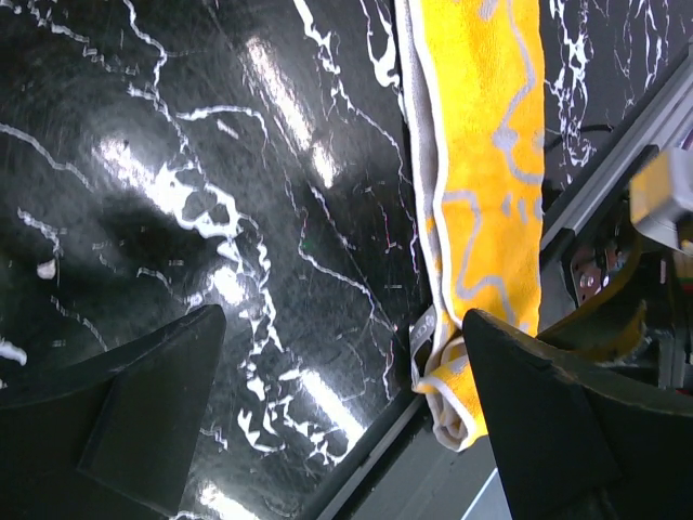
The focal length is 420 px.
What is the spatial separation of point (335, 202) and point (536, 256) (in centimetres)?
20.2

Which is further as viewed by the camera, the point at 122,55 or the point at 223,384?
the point at 223,384

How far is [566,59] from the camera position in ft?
1.099

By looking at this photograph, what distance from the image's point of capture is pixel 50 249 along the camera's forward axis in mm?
156

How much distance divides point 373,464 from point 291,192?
19.6 centimetres

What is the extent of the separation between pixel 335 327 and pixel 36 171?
157 millimetres

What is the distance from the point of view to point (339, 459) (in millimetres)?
267

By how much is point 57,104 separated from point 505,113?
9.93 inches

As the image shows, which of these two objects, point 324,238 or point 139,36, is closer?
point 139,36

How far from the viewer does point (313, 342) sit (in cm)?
23.7

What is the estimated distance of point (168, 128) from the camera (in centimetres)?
17.2

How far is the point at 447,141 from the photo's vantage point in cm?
25.2

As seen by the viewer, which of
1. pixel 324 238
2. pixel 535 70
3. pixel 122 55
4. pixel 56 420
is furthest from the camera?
pixel 535 70

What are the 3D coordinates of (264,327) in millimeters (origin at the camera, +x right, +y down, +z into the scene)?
(-43, 33, 217)

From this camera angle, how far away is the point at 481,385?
0.132m

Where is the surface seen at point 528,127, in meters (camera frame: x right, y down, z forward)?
(0.128, -0.097, 0.298)

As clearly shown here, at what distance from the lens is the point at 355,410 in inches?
10.52
